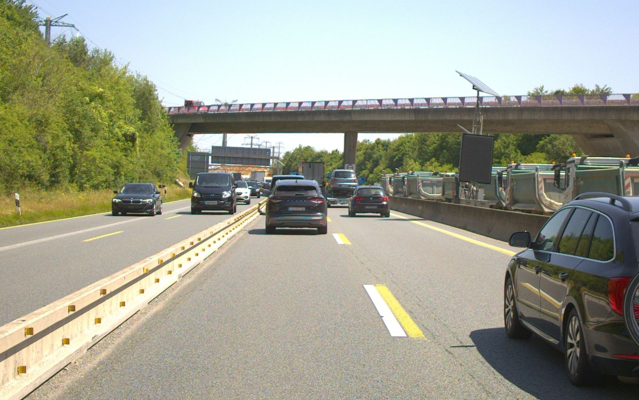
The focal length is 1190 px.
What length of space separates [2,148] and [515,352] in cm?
3923

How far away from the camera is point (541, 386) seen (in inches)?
357

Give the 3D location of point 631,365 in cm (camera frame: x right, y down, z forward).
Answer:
(204, 107, 776)

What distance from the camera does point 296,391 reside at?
868 cm

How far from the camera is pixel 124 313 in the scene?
1229cm

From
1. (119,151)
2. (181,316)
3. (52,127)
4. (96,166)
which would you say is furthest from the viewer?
(119,151)

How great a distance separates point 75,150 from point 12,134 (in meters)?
7.93

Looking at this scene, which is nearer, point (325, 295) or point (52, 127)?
point (325, 295)

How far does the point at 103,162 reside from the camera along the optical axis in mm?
74844

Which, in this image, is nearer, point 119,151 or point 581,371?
point 581,371

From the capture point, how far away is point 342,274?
19.6 m

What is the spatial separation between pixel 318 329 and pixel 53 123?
50.5m

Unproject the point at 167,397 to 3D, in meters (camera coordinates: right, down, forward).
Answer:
(-1.08, 1.39, 8.44)

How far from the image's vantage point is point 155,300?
555 inches

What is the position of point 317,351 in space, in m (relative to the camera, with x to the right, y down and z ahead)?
(-0.02, 1.35, 10.70)

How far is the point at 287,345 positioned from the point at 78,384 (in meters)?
2.68

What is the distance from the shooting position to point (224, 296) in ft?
51.0

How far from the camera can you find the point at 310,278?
18.8 m

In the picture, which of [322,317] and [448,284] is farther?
[448,284]

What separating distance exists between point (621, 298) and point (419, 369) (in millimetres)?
2505

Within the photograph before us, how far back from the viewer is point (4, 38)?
64.0m

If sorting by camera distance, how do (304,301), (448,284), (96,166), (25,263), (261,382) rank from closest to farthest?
(261,382), (304,301), (448,284), (25,263), (96,166)

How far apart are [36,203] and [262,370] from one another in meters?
38.5
